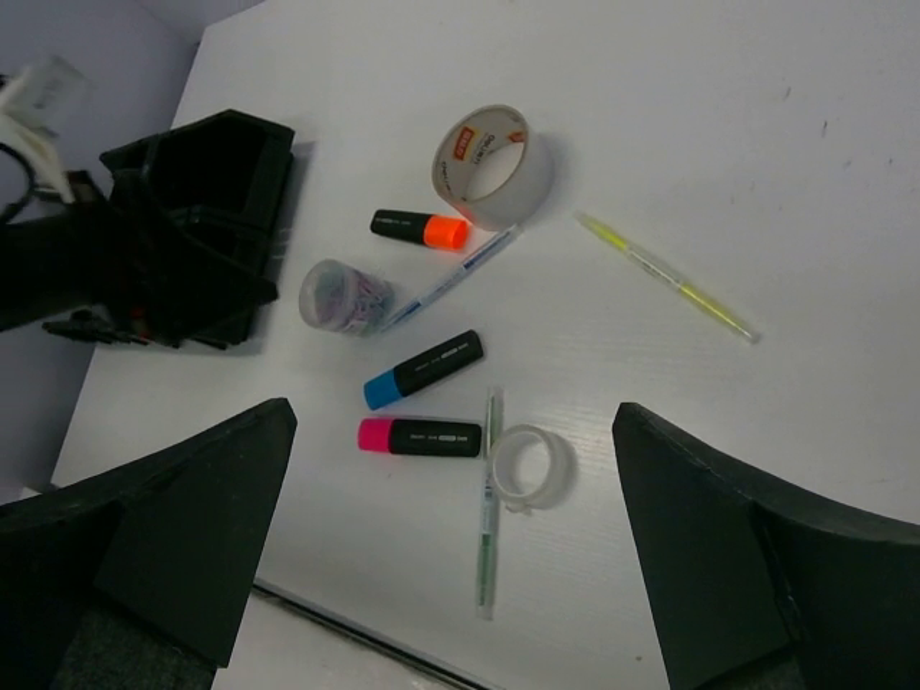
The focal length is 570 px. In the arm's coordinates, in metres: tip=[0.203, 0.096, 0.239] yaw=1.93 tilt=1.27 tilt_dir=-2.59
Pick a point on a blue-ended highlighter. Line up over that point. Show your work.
Blue-ended highlighter: at (462, 351)
Going straight down, the gripper lands at: (672, 485)
Error right in the image: about -0.139 m
Error up in the image: about 0.103 m
Image right, in the arm's axes = (cos(yaw), sin(yaw)) = (cos(1.93), sin(1.93)) = (-0.352, 0.936)
Image up, in the arm's axes = (-sin(yaw), cos(yaw)) = (-0.936, -0.352)
Move = error right * image right + error up * image up = -0.139 * (-0.352, 0.936) + 0.103 * (-0.936, -0.352) = (-0.047, -0.166) m
Target = tip + move = (0.203, 0.096) + (-0.047, -0.166) = (0.156, -0.070) m
Length of the move = sqrt((-0.047)^2 + (-0.166)^2) = 0.173 m
Lined up to begin with (within 0.02 m)? 0.173 >= 0.02, so no
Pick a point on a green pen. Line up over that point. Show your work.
Green pen: at (486, 559)
Going straight down, the gripper lands at: (672, 485)
Error right in the image: about -0.126 m
Error up in the image: about -0.042 m
Image right, in the arm's axes = (cos(yaw), sin(yaw)) = (cos(1.93), sin(1.93)) = (-0.352, 0.936)
Image up, in the arm's axes = (-sin(yaw), cos(yaw)) = (-0.936, -0.352)
Move = error right * image right + error up * image up = -0.126 * (-0.352, 0.936) + (-0.042) * (-0.936, -0.352) = (0.084, -0.103) m
Target = tip + move = (0.203, 0.096) + (0.084, -0.103) = (0.287, -0.007) m
Length of the move = sqrt(0.084^2 + (-0.103)^2) = 0.133 m
Lined up to begin with (within 0.02 m)? 0.133 >= 0.02, so no
